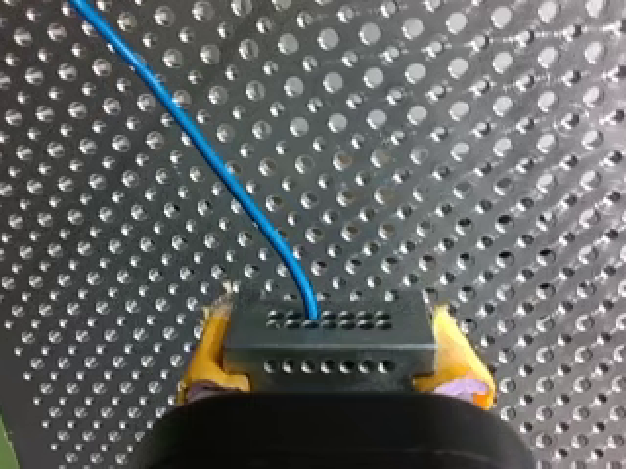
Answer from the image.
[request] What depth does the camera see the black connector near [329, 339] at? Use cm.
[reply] About 12.3 centimetres
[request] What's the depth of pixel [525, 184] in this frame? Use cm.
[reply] About 29.5 centimetres
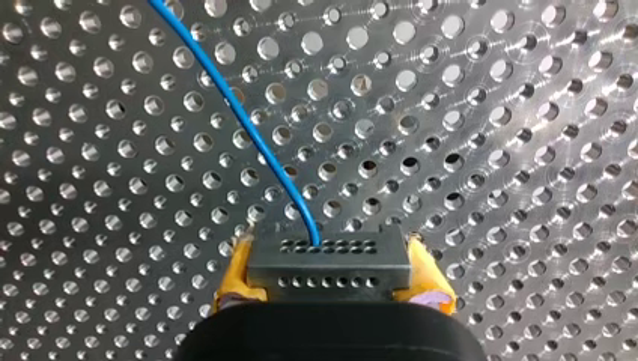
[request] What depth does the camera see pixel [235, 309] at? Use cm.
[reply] About 9.0 centimetres
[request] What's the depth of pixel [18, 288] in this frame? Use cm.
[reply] About 27.3 centimetres
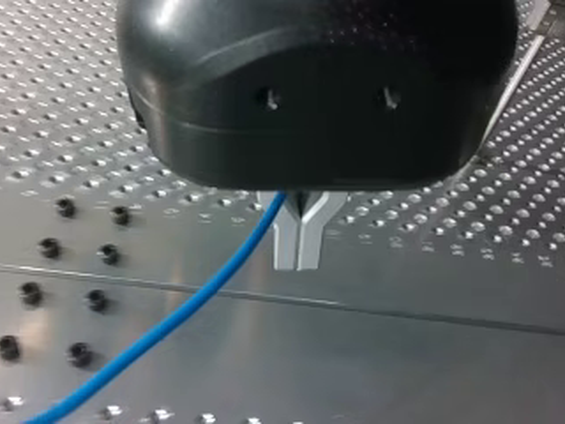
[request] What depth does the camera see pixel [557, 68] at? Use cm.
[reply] About 58.8 centimetres
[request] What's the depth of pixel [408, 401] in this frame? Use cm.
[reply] About 25.6 centimetres
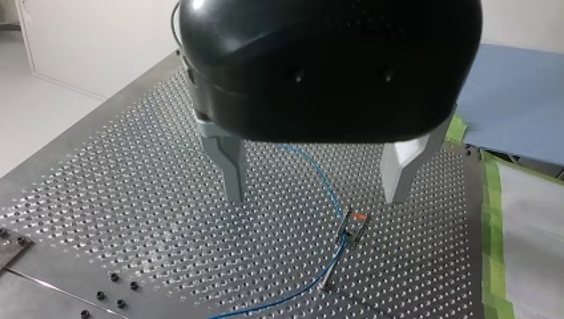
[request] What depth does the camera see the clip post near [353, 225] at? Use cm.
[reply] About 72.1 centimetres
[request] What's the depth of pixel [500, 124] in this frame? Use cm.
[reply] About 105.9 centimetres
